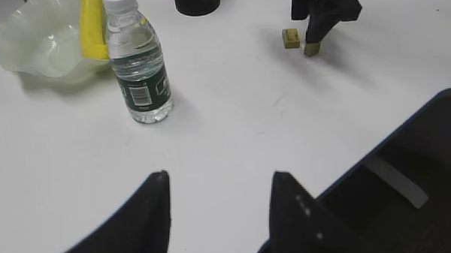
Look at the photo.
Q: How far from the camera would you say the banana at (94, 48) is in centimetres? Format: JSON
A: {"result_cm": 51.3}
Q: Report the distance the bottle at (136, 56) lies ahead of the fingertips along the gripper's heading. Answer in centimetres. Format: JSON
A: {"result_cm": 27.9}
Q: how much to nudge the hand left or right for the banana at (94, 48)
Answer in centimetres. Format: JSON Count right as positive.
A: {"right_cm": -16.6}
